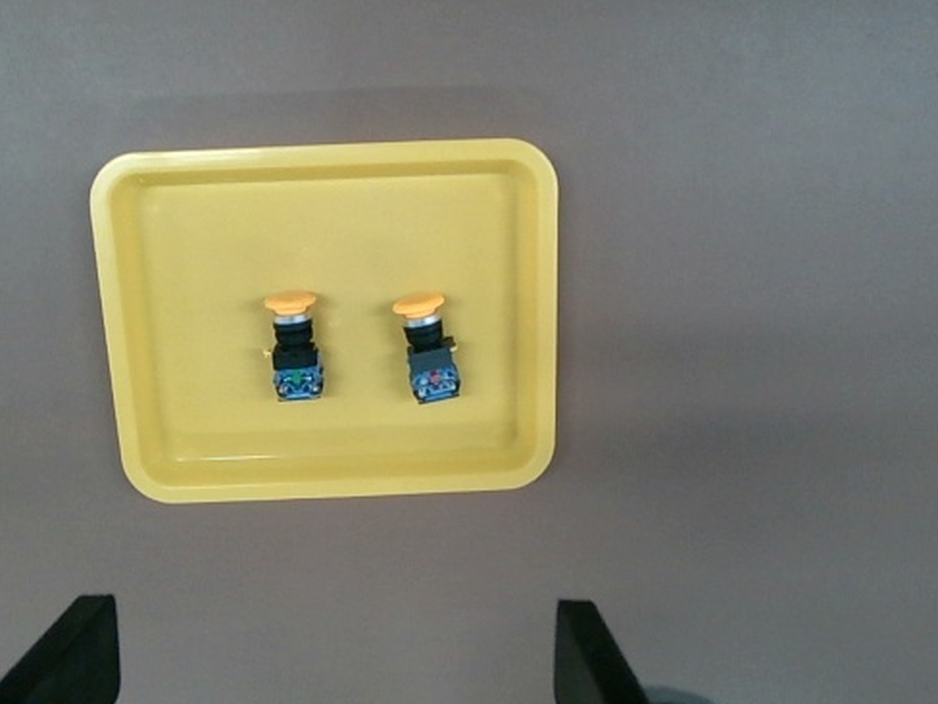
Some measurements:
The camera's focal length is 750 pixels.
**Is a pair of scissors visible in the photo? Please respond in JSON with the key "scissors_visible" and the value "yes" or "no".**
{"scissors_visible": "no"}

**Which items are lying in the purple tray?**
The tray is yellow, not purple; it holds two push-button switches.

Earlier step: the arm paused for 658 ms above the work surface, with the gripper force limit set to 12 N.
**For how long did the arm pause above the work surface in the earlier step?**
658 ms

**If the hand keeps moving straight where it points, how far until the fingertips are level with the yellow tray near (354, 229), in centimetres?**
about 41.2 cm

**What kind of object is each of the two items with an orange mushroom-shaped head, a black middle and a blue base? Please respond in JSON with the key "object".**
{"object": "push-button switch"}

